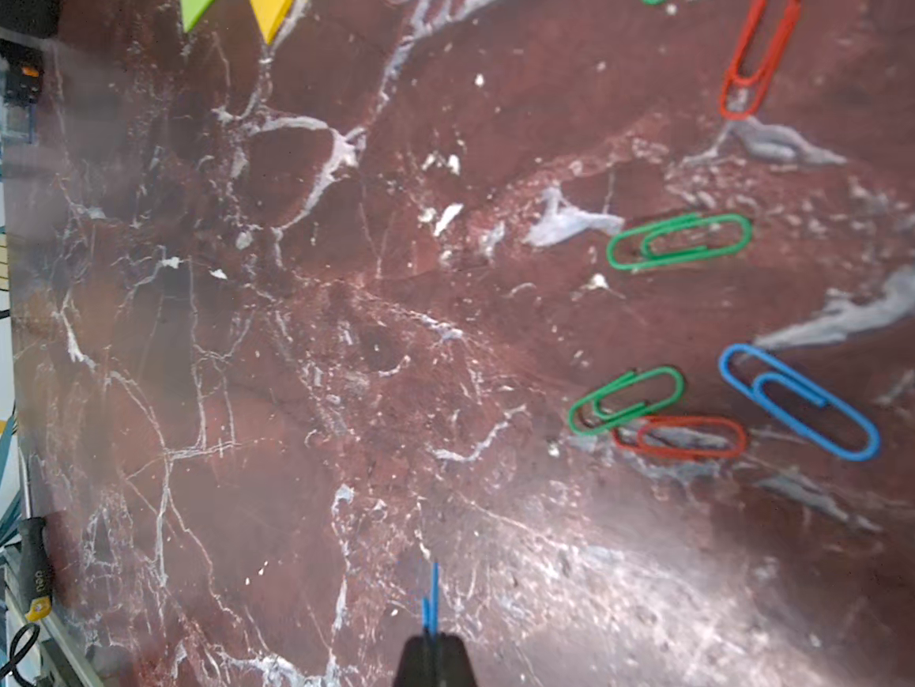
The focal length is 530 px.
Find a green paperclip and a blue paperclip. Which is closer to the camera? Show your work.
Green paperclip: pixel (629, 378), depth ≈ 12.5 cm
Blue paperclip: pixel (782, 375), depth ≈ 10.5 cm
Compare the depths: 10.5 < 12.5
Closer to the camera: blue paperclip
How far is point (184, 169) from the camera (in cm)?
27.3
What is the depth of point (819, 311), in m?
0.101
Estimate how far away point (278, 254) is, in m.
0.221
